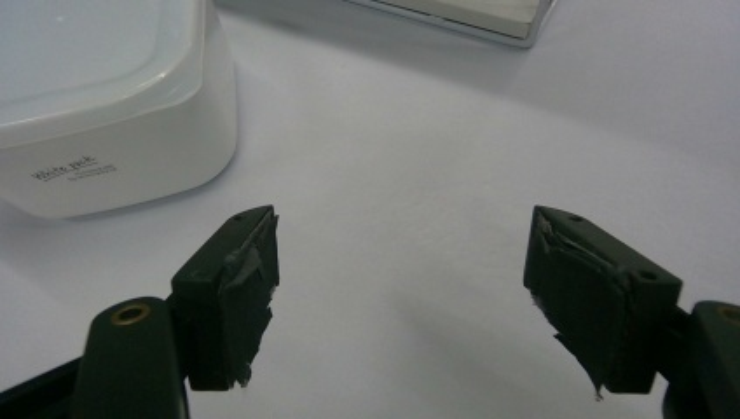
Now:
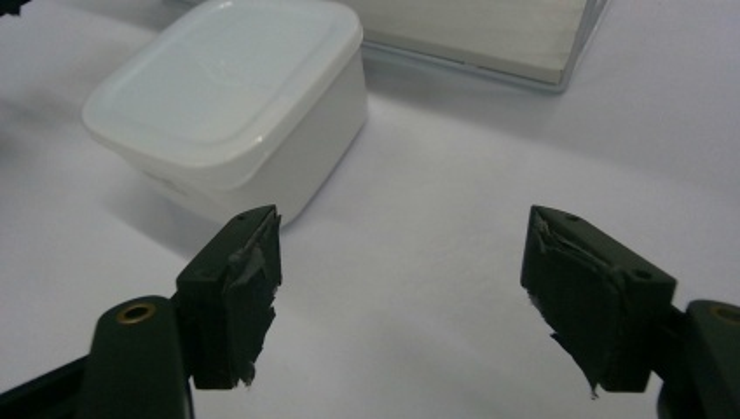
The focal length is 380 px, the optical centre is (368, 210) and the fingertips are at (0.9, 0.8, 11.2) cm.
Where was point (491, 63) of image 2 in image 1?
[456, 15]
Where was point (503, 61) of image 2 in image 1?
[469, 13]
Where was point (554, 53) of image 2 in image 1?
[522, 6]
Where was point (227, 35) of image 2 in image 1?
out of view
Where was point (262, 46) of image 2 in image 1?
out of view
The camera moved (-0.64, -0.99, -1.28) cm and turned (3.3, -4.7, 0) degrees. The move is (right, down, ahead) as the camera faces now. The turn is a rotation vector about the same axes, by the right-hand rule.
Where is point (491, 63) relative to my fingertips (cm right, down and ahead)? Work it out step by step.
In image 1: (456, 15)
Lens distortion: small
Corrected for the turn = (456, 15) rotated by (-3.3, 4.7, 0) degrees = (487, 38)
Parallax in y = 38 - 63 = -25 px
Pixels from centre = 38 - 210 = -172 px
Depth = (focal length * move down - pixels from centre * move ahead) / parallax = (380 * (-0.99) - (-172) * (-1.28)) / (-25) = (-376.2 - 220.16) / (-25) = -596.36 / (-25) = 23.9 cm
Right of the camera = (x - centre x) * depth / focal length = (491 - 368) * 23.9 / 380 = 7.7 cm
Down from the camera = (y - centre y) * depth / focal length = (63 - 210) * 23.9 / 380 = -9.2 cm
Offset = (right, down, depth) - fingertips = (7.7, -9.2, 23.9) - (0.9, 0.8, 11.2) = (6.8, -10.0, 12.7) cm
Is that point where the fingertips would close? no
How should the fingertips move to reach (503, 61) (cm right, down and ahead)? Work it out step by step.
In image 1: (469, 13)
Lens distortion: small
Corrected for the turn = (469, 13) rotated by (-3.3, 4.7, 0) degrees = (500, 35)
Parallax in y = 35 - 61 = -26 px
Pixels from centre = 35 - 210 = -175 px
Depth = (focal length * move down - pixels from centre * move ahead) / parallax = (380 * (-0.99) - (-175) * (-1.28)) / (-26) = (-376.2 - 224) / (-26) = -600.2 / (-26) = 23.1 cm
Right of the camera = (x - centre x) * depth / focal length = (503 - 368) * 23.1 / 380 = 8.2 cm
Down from the camera = (y - centre y) * depth / focal length = (61 - 210) * 23.1 / 380 = -9.1 cm
Offset = (right, down, depth) - fingertips = (8.2, -9.1, 23.1) - (0.9, 0.8, 11.2) = (7.3, -9.9, 11.9) cm
Is that point where the fingertips would close? no
